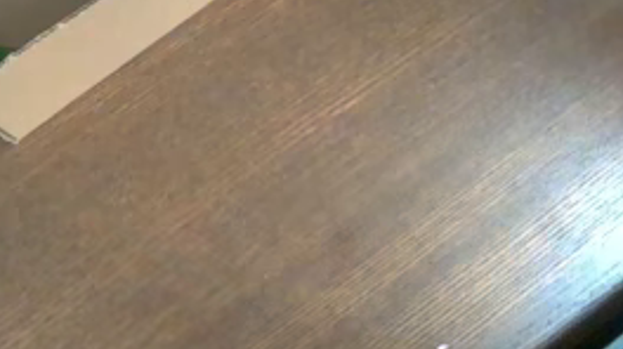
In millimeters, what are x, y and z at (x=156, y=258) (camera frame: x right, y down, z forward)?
(-69, 37, 336)

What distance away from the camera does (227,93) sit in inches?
13.72

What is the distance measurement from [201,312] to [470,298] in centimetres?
12.4

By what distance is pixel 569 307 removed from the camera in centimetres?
36.9

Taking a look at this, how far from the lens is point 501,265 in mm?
364

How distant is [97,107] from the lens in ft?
1.107

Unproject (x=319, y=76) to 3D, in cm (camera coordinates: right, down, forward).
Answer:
(0.3, -4.5, 35.7)

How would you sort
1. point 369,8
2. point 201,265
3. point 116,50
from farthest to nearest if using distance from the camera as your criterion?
point 369,8 > point 201,265 > point 116,50

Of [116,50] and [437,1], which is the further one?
[437,1]

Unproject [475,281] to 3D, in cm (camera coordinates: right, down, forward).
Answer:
(7.5, 5.0, 36.2)

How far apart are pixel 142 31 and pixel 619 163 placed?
23.2 centimetres

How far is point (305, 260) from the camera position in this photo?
0.348 metres

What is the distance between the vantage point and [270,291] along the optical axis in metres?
0.344

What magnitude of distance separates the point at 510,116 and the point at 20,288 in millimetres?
239

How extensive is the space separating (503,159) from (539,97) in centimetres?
3.5

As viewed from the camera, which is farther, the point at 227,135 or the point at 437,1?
the point at 437,1

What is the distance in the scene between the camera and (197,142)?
34.4cm

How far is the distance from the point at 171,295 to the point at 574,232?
0.628ft

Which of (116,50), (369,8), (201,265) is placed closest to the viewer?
(116,50)

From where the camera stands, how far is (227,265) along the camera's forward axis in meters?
0.342

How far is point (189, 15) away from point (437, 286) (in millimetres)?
168

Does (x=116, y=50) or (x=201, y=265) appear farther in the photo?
(x=201, y=265)

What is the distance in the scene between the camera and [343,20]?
0.361m
